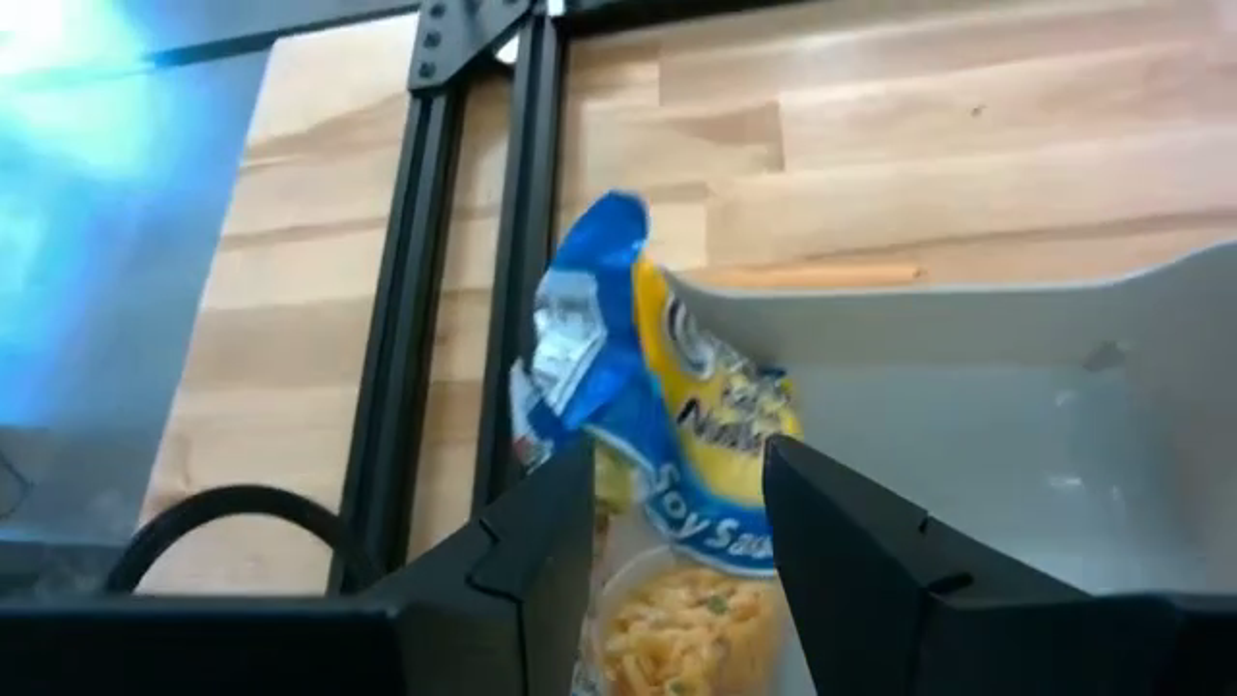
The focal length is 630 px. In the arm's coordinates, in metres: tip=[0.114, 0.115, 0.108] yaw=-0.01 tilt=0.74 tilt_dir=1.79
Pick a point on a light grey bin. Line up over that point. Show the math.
Light grey bin: pixel (1029, 405)
Spot straight below the gripper: (725, 529)
Gap right in the image ≈ 0.108 m
Gap up in the image ≈ 0.038 m
Image right, in the arm's axes = (cos(yaw), sin(yaw)) = (cos(-0.01), sin(-0.01)) = (1.000, -0.010)
Image up, in the arm's axes = (-sin(yaw), cos(yaw)) = (0.010, 1.000)
Move = gap right · image right + gap up · image up = 0.108 · (1.000, -0.010) + 0.038 · (0.010, 1.000) = (0.108, 0.037) m
Goal = tip + move = (0.114, 0.115) + (0.108, 0.037) = (0.222, 0.152) m
Distance to move = √(0.108² + 0.037²) = 0.114 m
Lined up before the move (within 0.02 m)? 0.114 ≥ 0.02, so no
